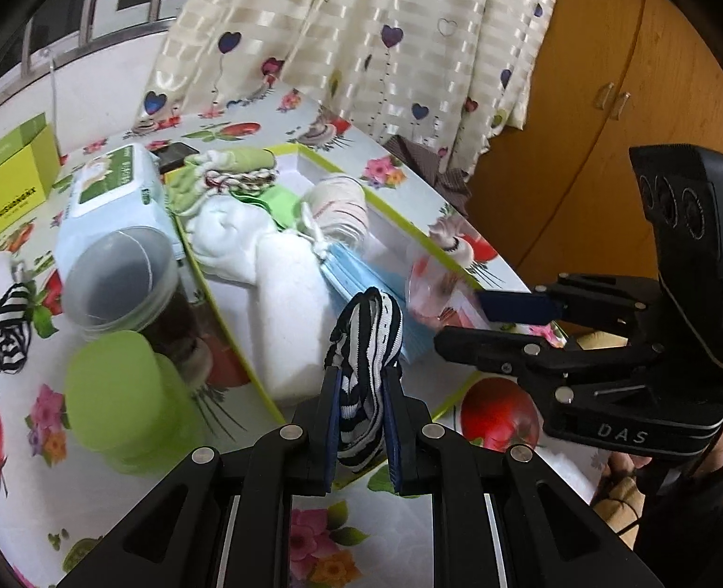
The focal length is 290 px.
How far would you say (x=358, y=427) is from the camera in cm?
10.6

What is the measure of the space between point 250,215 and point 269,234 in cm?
1.7

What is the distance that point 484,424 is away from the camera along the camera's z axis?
158 mm

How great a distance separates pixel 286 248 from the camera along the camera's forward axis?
166 millimetres

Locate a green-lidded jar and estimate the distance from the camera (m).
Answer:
(120, 392), 0.071 m

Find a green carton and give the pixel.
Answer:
[12,184]

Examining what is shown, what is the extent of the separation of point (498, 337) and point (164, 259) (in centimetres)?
16.0

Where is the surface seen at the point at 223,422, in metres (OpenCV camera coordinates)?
(-0.073, 0.067, 0.129)

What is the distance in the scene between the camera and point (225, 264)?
0.152 meters

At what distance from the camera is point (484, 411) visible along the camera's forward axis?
6.47 inches

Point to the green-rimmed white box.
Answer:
[209, 287]

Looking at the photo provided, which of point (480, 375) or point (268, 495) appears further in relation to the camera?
point (480, 375)

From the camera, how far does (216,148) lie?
1.074 ft

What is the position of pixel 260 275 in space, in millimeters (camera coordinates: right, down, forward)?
(-58, -11, 158)

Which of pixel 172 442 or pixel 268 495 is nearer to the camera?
pixel 268 495

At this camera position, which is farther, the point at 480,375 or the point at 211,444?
the point at 480,375

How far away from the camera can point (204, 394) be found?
0.135m

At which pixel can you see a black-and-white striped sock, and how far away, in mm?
(367,358), 113 mm

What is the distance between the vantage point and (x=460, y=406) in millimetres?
165

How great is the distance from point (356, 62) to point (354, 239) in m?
0.501

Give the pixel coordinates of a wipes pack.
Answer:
(115,194)

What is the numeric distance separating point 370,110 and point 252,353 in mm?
716

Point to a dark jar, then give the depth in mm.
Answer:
[120, 278], 109 mm
